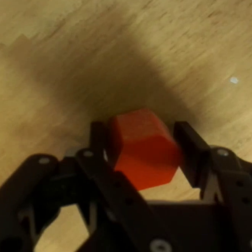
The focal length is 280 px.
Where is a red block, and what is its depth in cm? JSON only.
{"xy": [145, 155], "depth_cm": 14.0}
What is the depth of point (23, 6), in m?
0.129
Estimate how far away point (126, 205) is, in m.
0.085
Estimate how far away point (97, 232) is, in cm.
8.3
